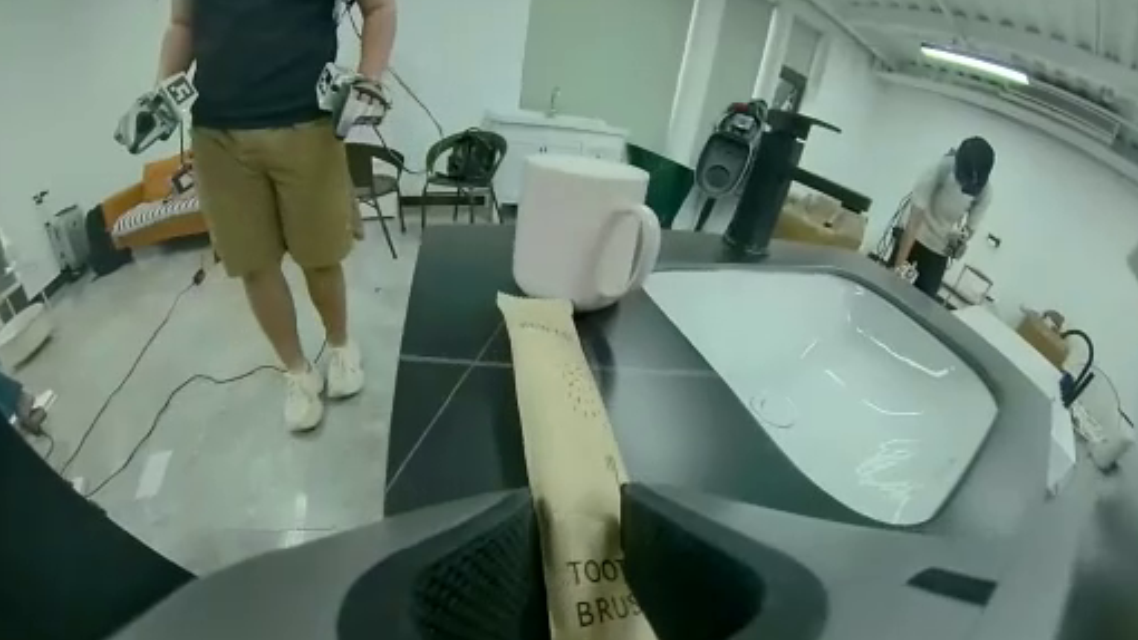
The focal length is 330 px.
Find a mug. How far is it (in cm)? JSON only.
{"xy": [581, 235], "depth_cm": 19.4}
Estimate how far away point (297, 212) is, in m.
0.716
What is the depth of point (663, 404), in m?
0.171
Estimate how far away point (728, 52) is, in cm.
260.4
